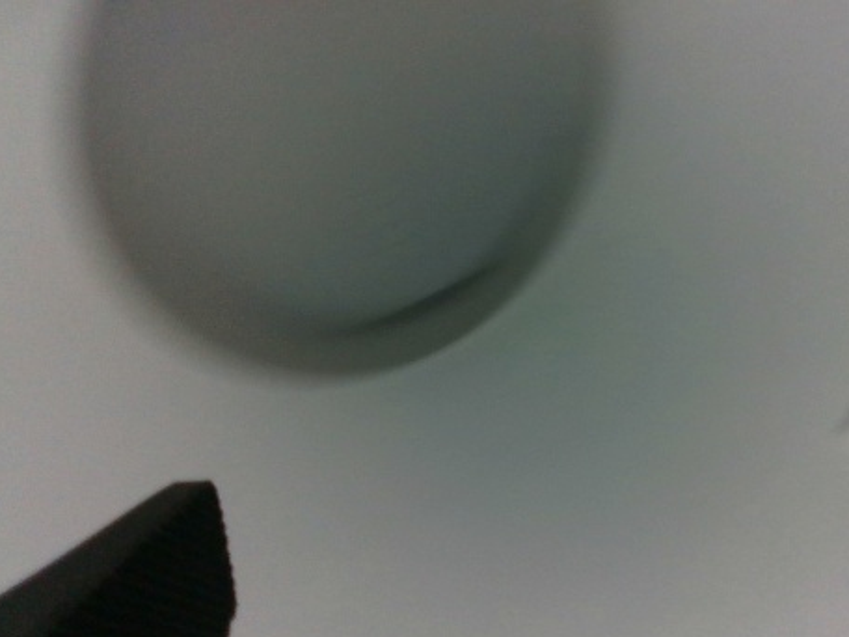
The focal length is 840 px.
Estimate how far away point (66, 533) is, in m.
0.325
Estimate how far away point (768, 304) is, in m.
0.299
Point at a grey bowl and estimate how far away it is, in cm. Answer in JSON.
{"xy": [336, 177], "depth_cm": 31.1}
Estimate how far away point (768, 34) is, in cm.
29.6
